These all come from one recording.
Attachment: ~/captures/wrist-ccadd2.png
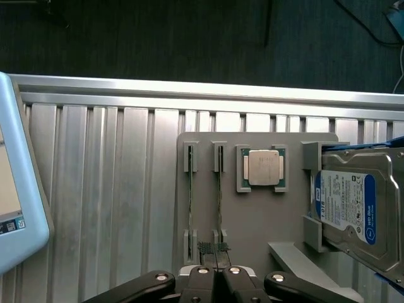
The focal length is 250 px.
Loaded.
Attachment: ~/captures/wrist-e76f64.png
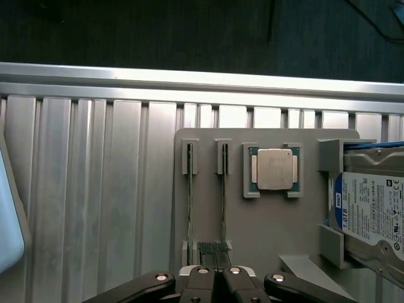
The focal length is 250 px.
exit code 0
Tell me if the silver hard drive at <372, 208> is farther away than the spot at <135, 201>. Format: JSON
{"estimate": false}
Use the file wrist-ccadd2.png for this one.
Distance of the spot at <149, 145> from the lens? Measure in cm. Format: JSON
{"estimate_cm": 32.6}
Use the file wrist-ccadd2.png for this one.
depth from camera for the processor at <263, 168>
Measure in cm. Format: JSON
{"estimate_cm": 30.4}
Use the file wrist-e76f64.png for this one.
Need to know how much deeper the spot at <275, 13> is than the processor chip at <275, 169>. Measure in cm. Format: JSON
{"estimate_cm": 89.4}
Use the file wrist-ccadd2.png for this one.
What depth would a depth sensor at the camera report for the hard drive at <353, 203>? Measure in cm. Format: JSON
{"estimate_cm": 22.8}
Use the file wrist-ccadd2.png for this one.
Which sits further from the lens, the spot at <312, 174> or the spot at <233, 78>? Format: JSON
{"estimate": "spot at <233, 78>"}
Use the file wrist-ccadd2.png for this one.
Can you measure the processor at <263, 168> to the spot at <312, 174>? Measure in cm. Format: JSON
{"estimate_cm": 6.3}
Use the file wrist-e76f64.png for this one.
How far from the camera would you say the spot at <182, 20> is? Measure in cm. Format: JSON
{"estimate_cm": 112.8}
